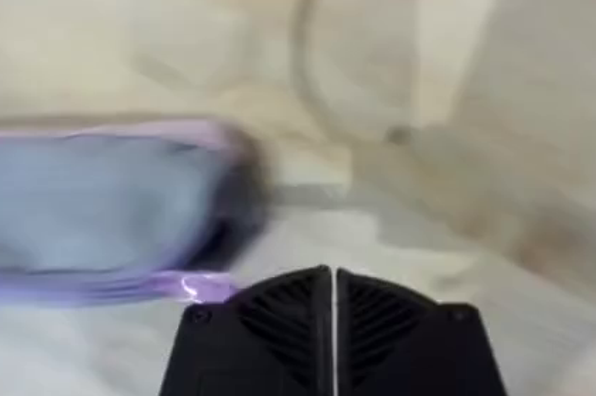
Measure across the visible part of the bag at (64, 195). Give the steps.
True span ≈ 8.5 cm
Edges: (64, 130), (66, 303)
Span in pixels = √((66 − 64)² + (303 − 130)²) = 173 px
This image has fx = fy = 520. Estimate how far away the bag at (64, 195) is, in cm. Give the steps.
Distance = focal length × true span ÷ span in pixels = 520 × 8.5 ÷ 173 = 25.5 cm
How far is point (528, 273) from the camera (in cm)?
28.4
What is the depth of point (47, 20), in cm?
27.0
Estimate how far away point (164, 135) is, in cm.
25.9
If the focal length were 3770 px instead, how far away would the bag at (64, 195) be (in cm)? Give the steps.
Distance = focal length × true span ÷ span in pixels = 3770 × 8.5 ÷ 173 = 185.2 cm
